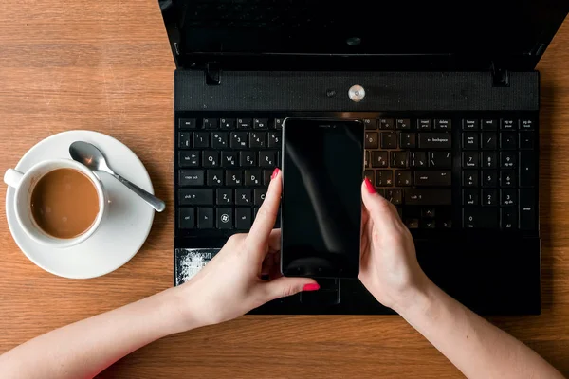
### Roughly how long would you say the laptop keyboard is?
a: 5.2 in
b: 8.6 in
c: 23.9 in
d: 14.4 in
d

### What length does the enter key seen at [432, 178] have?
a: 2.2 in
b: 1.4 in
b

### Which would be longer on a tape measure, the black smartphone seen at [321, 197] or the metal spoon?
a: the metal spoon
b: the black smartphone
b

